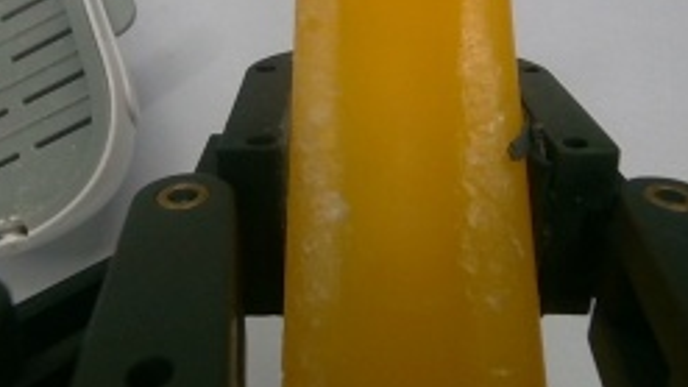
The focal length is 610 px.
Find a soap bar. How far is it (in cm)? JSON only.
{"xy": [413, 343], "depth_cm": 7.3}
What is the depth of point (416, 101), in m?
0.084
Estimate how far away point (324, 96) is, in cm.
8.4
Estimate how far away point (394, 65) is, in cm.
8.5
